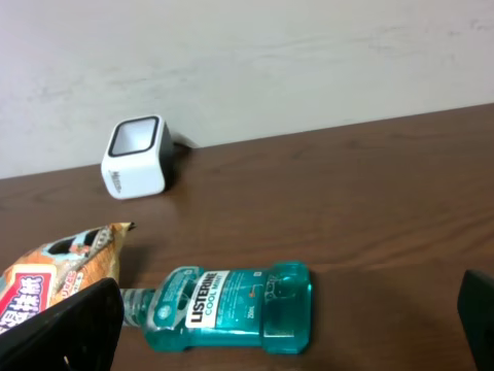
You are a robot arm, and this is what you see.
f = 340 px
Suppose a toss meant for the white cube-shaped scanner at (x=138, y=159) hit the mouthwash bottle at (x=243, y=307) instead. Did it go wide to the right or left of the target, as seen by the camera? right
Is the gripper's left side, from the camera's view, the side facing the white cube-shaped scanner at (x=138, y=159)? yes
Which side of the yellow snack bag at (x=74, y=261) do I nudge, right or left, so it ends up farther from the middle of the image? right
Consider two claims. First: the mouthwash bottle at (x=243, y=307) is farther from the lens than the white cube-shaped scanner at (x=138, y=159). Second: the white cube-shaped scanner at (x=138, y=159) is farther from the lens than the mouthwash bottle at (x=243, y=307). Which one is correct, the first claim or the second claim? the second claim
